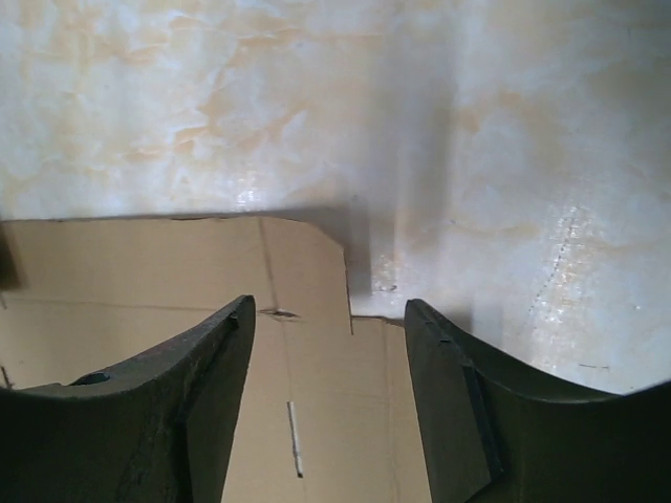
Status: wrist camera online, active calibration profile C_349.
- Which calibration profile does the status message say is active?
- Profile C_349
- What distance separates the surface at column 207, row 398 from the camera?
- 9.6 cm
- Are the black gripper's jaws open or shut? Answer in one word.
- Open
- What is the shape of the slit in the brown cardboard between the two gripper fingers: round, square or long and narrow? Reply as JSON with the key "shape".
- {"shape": "long and narrow"}
- The surface at column 285, row 488 — depth?
- 28.1 cm
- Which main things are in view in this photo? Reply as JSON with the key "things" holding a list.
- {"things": ["brown cardboard", "marbled surface", "black gripper fingers"]}
- What's the camera's distance to the spot at column 147, row 272?
- 26.2 cm
